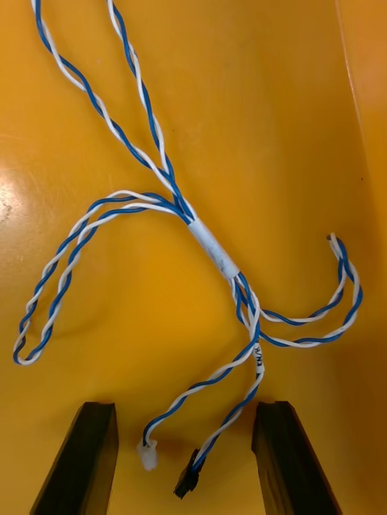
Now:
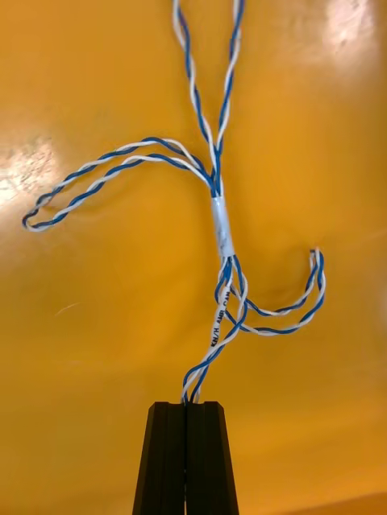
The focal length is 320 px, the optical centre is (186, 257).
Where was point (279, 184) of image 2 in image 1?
[160, 297]
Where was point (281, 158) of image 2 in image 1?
[162, 270]
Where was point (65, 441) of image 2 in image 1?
out of view
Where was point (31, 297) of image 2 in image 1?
out of view
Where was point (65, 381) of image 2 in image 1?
out of view
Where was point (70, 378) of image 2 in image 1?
out of view
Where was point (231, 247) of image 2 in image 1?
moved
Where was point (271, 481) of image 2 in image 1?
out of view
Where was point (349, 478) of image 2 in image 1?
out of view
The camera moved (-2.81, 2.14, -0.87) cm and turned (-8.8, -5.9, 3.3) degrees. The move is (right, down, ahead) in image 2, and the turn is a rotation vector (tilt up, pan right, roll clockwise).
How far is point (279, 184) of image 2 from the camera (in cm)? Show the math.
Match in image 1: (160, 297)
Lens distortion: small
Without the rotation = (160, 297) rotated by (8.8, 5.9, -3.3) degrees = (194, 248)
Shift in x = 194 - 279 = -85 px
Pixels from centre = 194 - 186 = 8 px
Depth = (focal length * move right - pixels from centre * move ahead) / shift = (320 * (-2.81) - 8 * (-0.87)) / (-85) = (-899.2 - (-6.96)) / (-85) = -892.24 / (-85) = 10.5 cm
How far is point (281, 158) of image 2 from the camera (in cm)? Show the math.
Match in image 1: (162, 270)
Lens distortion: small
Without the rotation = (162, 270) rotated by (8.8, 5.9, -3.3) degrees = (194, 221)
Shift in x = 194 - 281 = -87 px
Pixels from centre = 194 - 186 = 8 px
Depth = (focal length * move right - pixels from centre * move ahead) / shift = (320 * (-2.81) - 8 * (-0.87)) / (-87) = (-899.2 - (-6.96)) / (-87) = -892.24 / (-87) = 10.3 cm
